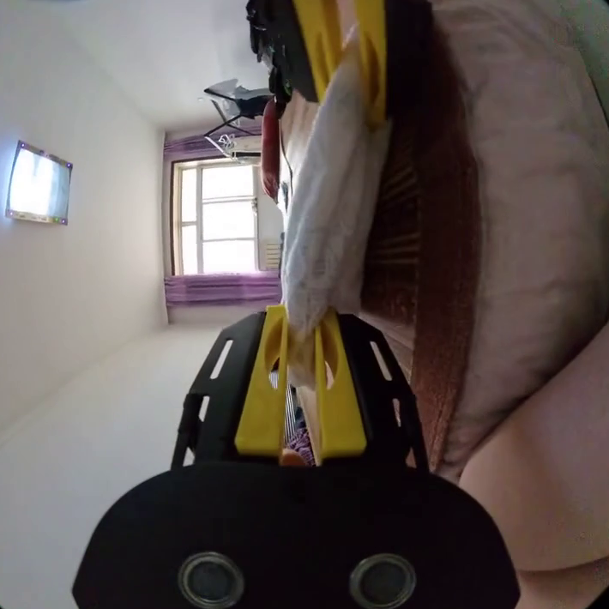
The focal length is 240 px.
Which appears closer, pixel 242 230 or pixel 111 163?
pixel 111 163

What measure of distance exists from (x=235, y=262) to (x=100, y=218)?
331.9 cm

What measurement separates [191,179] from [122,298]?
139.22 inches

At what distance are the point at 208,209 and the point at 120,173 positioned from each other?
243.0 cm

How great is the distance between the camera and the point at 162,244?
17.726ft

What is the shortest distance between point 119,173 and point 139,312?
2907 millimetres

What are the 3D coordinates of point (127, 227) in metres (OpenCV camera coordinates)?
(-3.539, -1.551, 3.941)

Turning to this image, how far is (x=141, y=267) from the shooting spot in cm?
453.6

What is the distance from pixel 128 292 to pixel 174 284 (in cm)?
150.4

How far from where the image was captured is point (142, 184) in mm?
4253

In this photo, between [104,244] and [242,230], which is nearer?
[104,244]

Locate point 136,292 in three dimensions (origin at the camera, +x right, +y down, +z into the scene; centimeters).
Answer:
(-356.0, -27.3, 441.7)

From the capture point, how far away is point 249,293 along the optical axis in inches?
225.92

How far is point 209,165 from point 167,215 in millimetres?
1668

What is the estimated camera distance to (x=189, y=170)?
211.22 inches

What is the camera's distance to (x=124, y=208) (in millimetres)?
3769

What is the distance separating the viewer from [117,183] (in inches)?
133.90

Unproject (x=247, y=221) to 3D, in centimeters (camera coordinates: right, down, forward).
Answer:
(-140.8, -206.0, 572.0)

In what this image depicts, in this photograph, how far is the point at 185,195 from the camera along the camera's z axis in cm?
550.4

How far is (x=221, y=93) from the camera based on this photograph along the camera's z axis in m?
2.875
